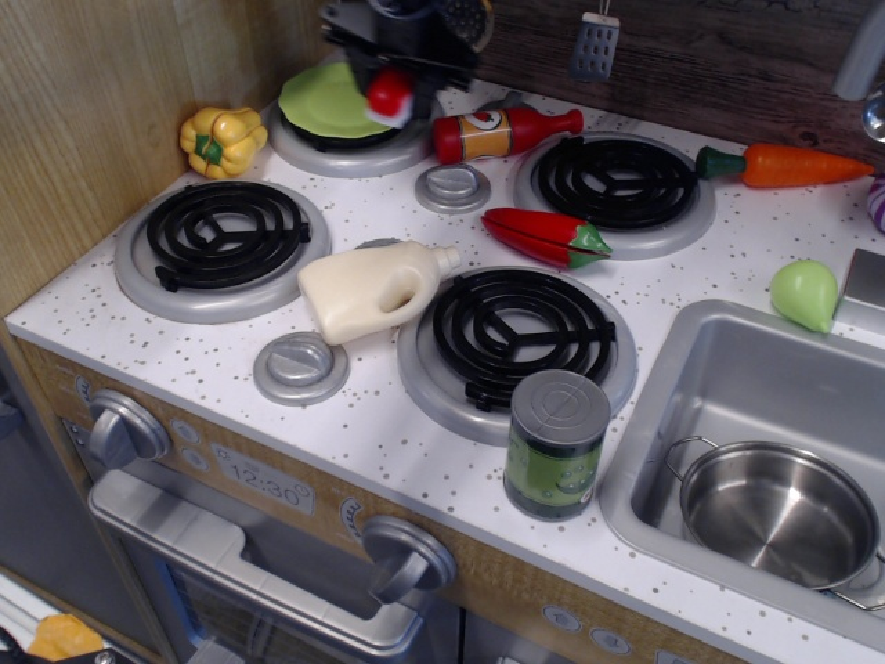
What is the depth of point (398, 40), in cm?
50.2
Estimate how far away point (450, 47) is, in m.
0.52
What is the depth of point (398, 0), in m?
0.47
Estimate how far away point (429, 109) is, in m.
0.57
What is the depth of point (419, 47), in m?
0.51
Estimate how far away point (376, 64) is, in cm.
57.4
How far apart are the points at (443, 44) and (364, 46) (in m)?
0.05
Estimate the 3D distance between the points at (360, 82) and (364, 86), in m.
0.005
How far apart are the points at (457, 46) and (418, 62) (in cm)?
2.9
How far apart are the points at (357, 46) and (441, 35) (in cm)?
5.4
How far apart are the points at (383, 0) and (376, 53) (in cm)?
6.7
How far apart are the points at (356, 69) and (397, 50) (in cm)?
4.2
